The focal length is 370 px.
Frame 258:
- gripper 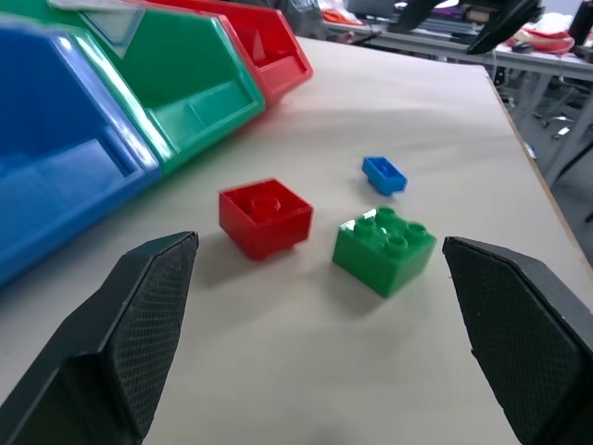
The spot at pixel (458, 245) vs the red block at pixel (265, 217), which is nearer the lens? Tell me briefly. It's the spot at pixel (458, 245).
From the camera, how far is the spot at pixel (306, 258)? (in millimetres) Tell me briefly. I'd say 175 millimeters.
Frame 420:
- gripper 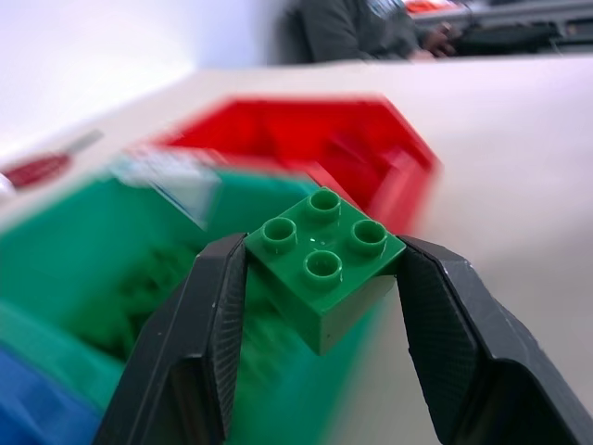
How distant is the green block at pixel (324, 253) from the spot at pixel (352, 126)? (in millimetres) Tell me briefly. Just about 213 millimeters.
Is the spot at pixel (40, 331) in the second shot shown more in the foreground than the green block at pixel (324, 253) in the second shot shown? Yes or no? no
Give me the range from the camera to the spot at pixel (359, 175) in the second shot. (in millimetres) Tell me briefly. I'd say 268 millimeters.
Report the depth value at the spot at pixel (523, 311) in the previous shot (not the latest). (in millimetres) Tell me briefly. About 70 millimeters from the camera.
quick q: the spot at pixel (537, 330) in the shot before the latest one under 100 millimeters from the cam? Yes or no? yes
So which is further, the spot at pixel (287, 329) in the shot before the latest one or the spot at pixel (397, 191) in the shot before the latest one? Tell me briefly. Farther: the spot at pixel (397, 191) in the shot before the latest one
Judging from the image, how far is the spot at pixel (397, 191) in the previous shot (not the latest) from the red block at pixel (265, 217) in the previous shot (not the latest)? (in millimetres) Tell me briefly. approx 104 millimeters
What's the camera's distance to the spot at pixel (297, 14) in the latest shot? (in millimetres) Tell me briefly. About 994 millimeters.
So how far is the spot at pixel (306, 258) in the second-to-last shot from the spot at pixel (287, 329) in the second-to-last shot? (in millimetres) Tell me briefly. ~44 millimeters
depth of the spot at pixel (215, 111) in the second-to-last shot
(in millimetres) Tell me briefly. Around 218 millimeters.
